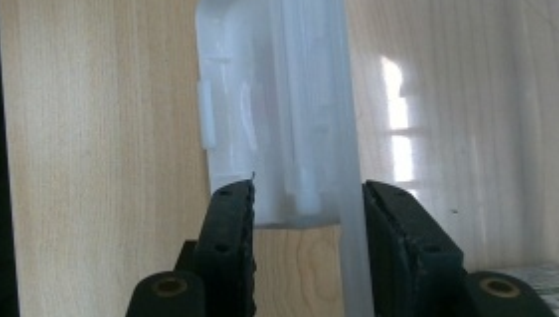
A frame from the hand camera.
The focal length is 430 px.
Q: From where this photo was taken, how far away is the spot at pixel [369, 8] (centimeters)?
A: It's 18.1cm away.
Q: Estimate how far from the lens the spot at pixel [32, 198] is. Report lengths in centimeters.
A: It's about 17.9cm away.
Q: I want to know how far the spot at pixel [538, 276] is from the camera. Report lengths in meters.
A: Maybe 0.150m.
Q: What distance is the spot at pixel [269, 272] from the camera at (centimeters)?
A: I'd say 17.2cm.
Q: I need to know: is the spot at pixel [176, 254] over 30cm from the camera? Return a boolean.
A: False
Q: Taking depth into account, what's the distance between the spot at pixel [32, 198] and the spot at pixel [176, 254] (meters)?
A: Roughly 0.066m.
